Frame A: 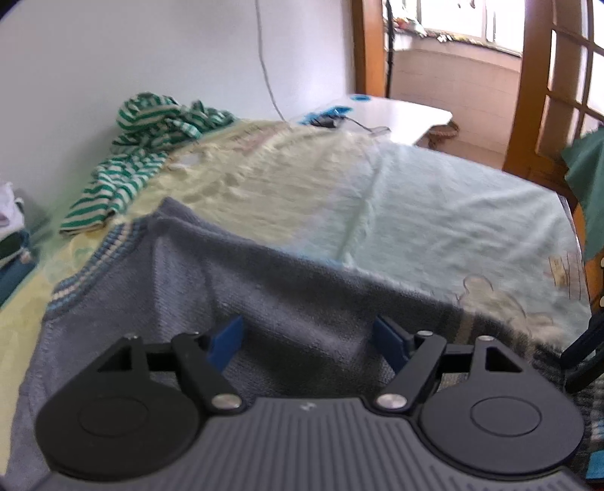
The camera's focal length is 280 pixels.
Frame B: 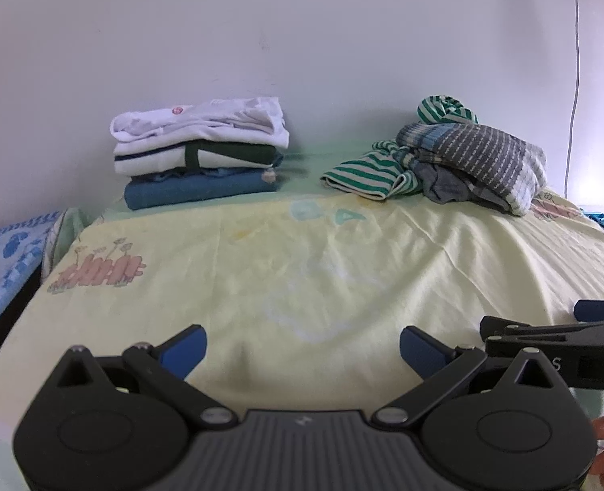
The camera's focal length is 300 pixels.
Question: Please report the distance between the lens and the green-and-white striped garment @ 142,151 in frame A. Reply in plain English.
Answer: The green-and-white striped garment @ 142,151 in frame A has a depth from the camera of 42.4 cm.

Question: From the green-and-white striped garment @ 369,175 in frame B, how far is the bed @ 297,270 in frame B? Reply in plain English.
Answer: A straight line from the green-and-white striped garment @ 369,175 in frame B to the bed @ 297,270 in frame B would be 19.5 cm long.

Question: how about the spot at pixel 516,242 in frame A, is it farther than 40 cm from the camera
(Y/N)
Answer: N

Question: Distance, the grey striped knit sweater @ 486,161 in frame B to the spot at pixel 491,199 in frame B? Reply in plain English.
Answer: The distance of the grey striped knit sweater @ 486,161 in frame B from the spot at pixel 491,199 in frame B is about 4.8 cm.

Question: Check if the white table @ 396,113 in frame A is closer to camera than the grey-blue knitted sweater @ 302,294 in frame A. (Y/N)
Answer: N

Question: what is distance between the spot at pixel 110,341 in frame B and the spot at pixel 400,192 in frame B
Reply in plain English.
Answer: Between the spot at pixel 110,341 in frame B and the spot at pixel 400,192 in frame B, the distance is 35.1 cm.

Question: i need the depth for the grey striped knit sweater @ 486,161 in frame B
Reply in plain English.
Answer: The camera's distance to the grey striped knit sweater @ 486,161 in frame B comes out to 31.2 cm.

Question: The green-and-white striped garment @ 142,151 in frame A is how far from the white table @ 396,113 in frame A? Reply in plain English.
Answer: Going straight from the white table @ 396,113 in frame A to the green-and-white striped garment @ 142,151 in frame A covers 88.1 cm.

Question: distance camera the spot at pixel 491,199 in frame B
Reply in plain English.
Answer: Along the camera's viewing axis, the spot at pixel 491,199 in frame B is 31.9 cm out.

